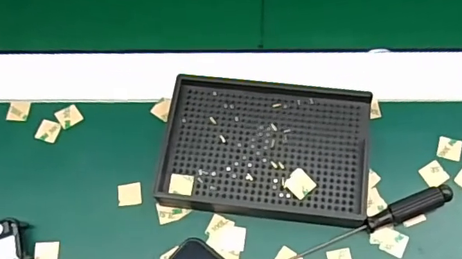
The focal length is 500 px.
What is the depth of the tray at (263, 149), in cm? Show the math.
Endpoints: (164, 141), (367, 160)
Real size ≈ 14.0 cm
Apparent size = √((367 − 164)² + (160 − 141)²) = 204 px
Depth = focal length × real size ÷ apparent size = 500 × 14.0 ÷ 204 = 34.3 cm
